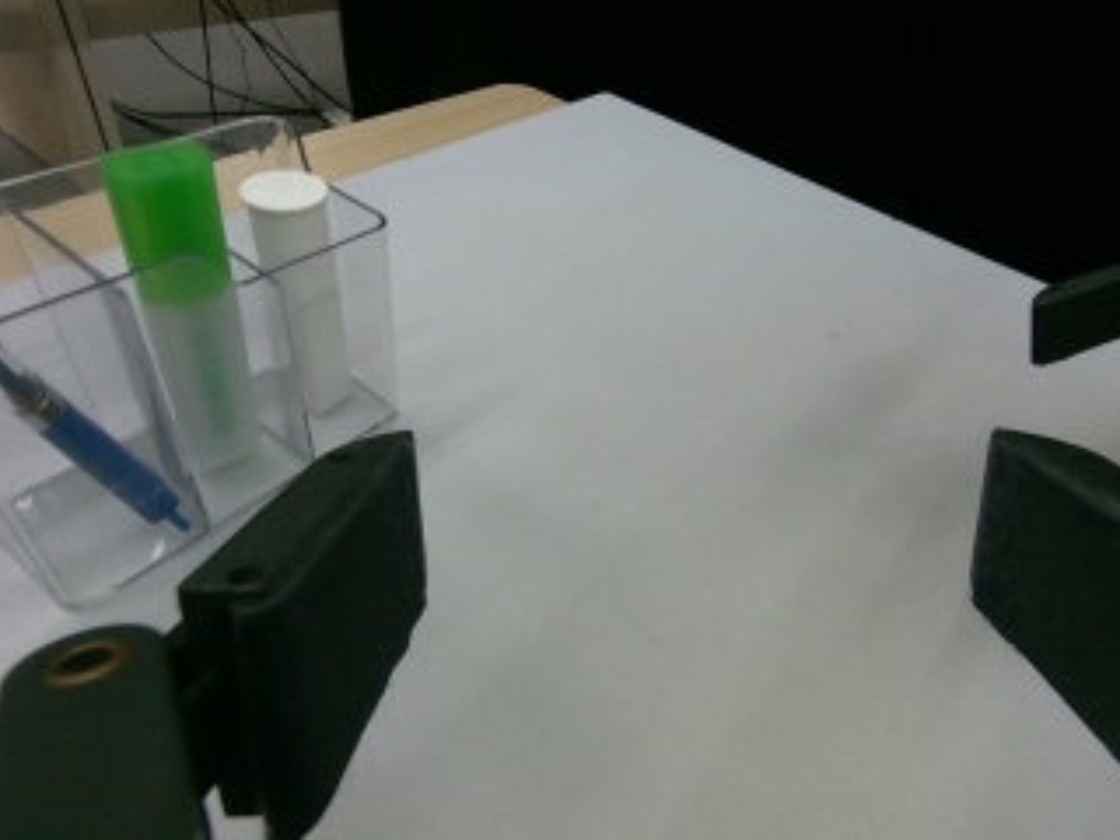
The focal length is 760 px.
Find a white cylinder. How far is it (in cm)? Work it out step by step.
Pixel: (281, 194)
Edges: (278, 171), (341, 400)
Size in the image = √((341 − 278)² + (400 − 171)²) = 238 px
Actual size ≈ 7.9 cm
Distance = focal length × actual size / size in the image = 760 × 7.9 / 238 = 25.2 cm
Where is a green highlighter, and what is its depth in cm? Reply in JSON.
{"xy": [159, 173], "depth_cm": 18.2}
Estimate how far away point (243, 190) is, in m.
0.243
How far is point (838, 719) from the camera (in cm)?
23.7
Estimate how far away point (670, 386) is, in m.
0.344
